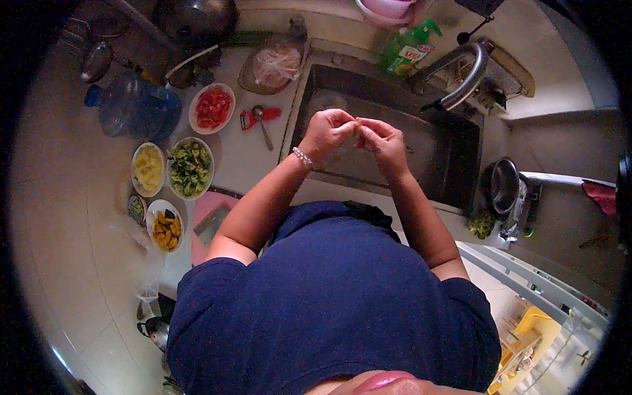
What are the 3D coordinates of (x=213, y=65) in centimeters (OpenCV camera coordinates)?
(-35.8, -45.1, 49.1)

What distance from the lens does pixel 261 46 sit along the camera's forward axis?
1.600 ft

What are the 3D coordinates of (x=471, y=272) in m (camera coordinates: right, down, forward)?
(1.483, 0.705, 1.530)

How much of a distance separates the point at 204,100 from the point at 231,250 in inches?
20.55

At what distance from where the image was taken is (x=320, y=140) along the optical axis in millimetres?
319

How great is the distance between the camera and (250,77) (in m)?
0.512

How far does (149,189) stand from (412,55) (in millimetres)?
931

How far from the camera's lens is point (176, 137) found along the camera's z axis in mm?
520

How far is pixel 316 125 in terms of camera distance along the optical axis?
1.056ft

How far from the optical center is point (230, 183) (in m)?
0.597

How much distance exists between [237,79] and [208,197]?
392mm

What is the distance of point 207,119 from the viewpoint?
53.1cm

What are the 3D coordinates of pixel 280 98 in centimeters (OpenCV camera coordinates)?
(-12.6, -31.4, 55.6)

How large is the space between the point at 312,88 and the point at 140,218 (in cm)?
82.3

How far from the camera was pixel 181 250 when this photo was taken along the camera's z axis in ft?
1.889

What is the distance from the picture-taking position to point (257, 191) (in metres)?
0.319
